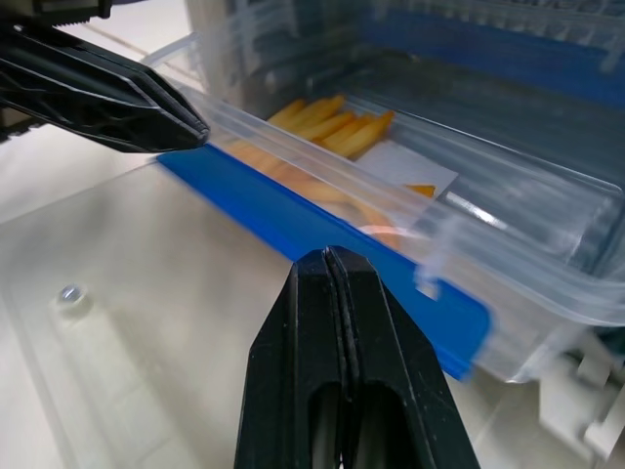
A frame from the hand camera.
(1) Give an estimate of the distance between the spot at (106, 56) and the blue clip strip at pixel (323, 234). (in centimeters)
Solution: About 9.1 cm
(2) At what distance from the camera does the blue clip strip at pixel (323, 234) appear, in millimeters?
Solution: About 124 mm
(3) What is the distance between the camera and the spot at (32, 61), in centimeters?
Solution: About 11.4 cm
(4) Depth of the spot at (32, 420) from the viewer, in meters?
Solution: About 0.157 m
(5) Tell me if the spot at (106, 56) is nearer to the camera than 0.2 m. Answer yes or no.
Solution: Yes
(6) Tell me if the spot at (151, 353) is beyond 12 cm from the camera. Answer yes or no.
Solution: Yes
